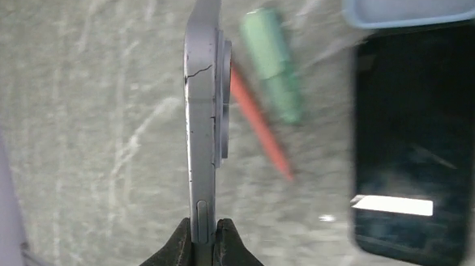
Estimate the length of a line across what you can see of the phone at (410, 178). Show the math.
Physical size: about 14.5 cm
Edge pixels: (404, 260), (423, 28)
Apparent size = sqrt((423 - 404)^2 + (260 - 28)^2) = 233 px
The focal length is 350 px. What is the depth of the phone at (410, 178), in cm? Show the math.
Depth = focal length * physical size / apparent size = 350 * 14.5 / 233 = 21.8 cm
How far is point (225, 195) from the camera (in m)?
0.331
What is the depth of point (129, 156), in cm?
41.0
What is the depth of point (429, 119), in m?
0.203
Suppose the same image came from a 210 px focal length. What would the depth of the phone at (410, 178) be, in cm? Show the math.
Depth = focal length * physical size / apparent size = 210 * 14.5 / 233 = 13.1 cm
